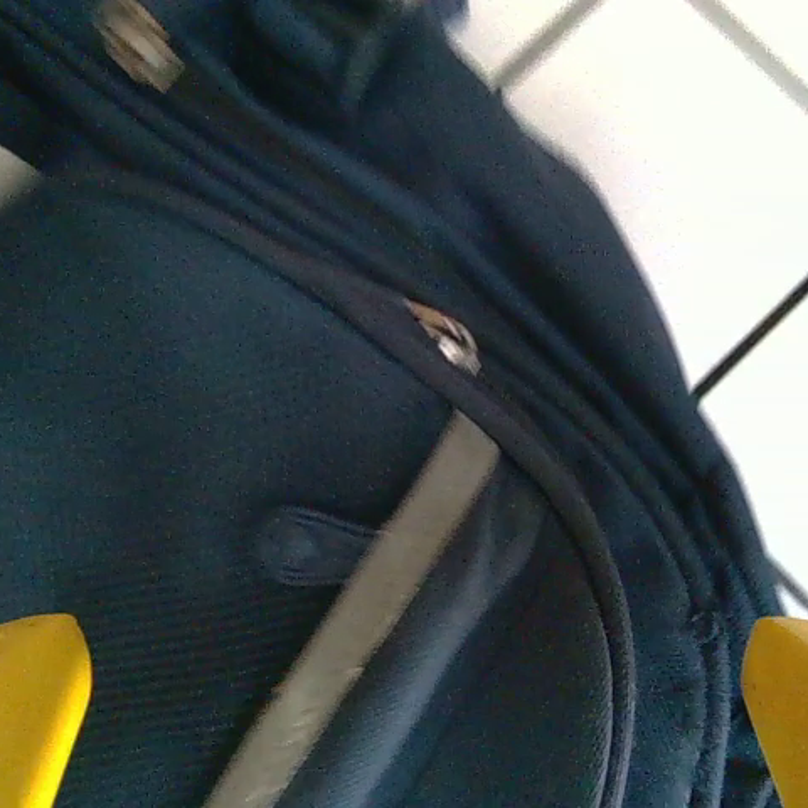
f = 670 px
[request] Hey, is the hand aimed at the backpack at column 300, row 332 to within about 2.6 cm?
a) No
b) Yes
[reply] a)
[request] Before grasping the dull grey strip at column 526, row 59, what lateral and vertical alignment move is needed?
a) 3 cm to the right, 8 cm down
b) 3 cm to the right, 8 cm up
c) 3 cm to the left, 8 cm up
d) 3 cm to the left, 8 cm down
[reply] b)
[request] how far left right up down to get on the black zipper track at column 376, row 310
a) 1 cm to the left, 3 cm down
b) 1 cm to the left, 3 cm up
[reply] b)
